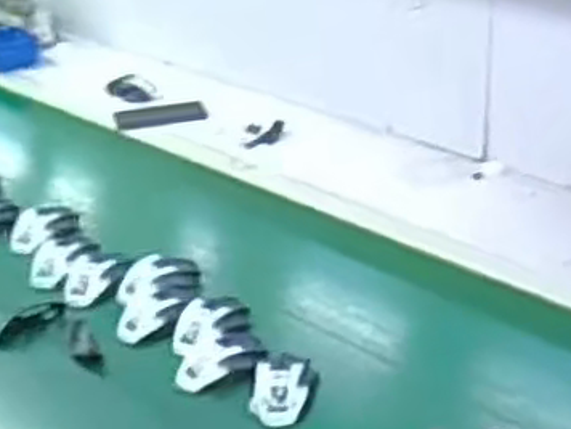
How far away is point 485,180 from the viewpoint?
161.2 cm

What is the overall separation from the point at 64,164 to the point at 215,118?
0.844 meters

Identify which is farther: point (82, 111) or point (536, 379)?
point (82, 111)

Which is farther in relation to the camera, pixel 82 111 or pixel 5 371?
pixel 82 111

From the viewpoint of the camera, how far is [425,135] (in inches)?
69.35

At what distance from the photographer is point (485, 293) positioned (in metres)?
1.327

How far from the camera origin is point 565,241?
4.754ft

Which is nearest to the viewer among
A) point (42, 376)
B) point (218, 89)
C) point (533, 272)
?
point (42, 376)

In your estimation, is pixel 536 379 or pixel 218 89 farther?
pixel 218 89

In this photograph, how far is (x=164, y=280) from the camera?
1387 millimetres

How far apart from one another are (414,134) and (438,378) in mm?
631

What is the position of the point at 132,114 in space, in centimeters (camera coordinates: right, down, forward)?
(-28.6, -18.6, 196.9)

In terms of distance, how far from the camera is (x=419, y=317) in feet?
4.360

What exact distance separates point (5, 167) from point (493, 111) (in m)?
1.377

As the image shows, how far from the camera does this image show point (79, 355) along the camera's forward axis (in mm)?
1298

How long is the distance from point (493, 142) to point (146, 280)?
0.655 metres

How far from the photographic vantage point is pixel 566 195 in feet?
4.988

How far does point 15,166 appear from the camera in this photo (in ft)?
8.540

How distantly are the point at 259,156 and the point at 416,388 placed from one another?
0.672m

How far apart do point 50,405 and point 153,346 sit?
14.0 centimetres

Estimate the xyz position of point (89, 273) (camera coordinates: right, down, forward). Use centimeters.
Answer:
(-26.8, 8.2, 142.7)

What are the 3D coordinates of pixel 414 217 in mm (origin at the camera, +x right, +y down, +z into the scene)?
(204, 5, 1603)

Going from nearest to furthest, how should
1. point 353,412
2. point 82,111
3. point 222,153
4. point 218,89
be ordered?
point 353,412 < point 222,153 < point 218,89 < point 82,111
